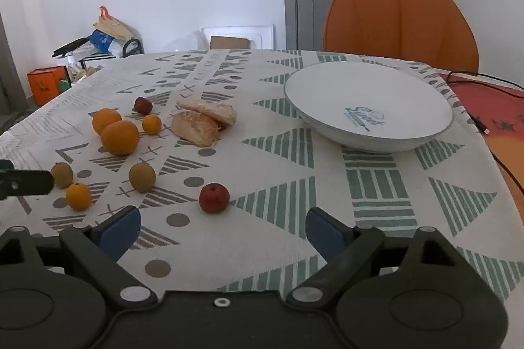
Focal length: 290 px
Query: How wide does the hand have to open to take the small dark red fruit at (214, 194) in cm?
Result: The physical width of the small dark red fruit at (214, 194) comes out to 2.5 centimeters.
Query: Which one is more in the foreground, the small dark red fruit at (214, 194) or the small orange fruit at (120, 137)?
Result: Of the two, the small dark red fruit at (214, 194) and the small orange fruit at (120, 137), the one nearest the camera is the small dark red fruit.
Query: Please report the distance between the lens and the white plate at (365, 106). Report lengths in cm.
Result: The image puts the white plate at (365, 106) at a depth of 34.8 centimeters.
